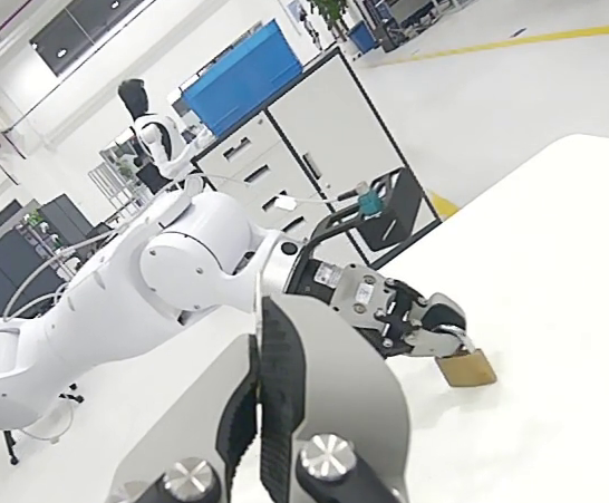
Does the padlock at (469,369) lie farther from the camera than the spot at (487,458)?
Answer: Yes.
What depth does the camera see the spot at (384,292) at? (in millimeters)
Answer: About 487 millimeters.
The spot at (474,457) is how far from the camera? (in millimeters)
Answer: About 417 millimeters.
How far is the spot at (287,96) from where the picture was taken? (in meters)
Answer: About 2.439 meters.
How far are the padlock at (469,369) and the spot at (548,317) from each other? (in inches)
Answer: About 3.5 inches.
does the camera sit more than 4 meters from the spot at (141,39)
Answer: Yes.
